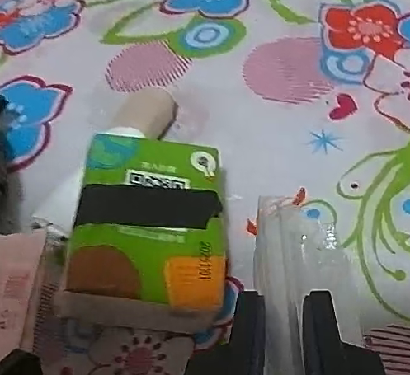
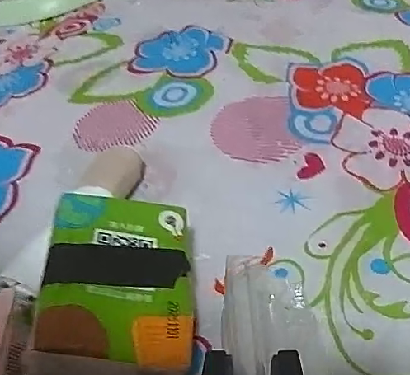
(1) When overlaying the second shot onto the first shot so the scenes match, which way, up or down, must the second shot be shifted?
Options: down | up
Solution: up
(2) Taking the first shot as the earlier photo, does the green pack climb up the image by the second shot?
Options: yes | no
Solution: no
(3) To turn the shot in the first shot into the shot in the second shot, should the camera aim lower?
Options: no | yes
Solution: no
